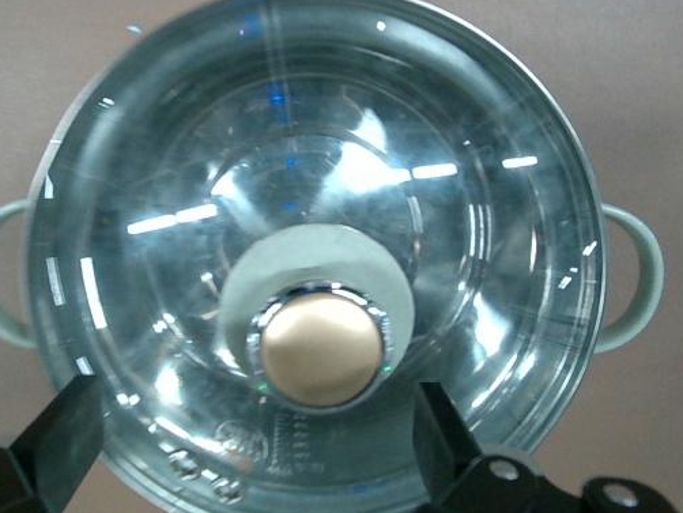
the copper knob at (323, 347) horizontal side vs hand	right
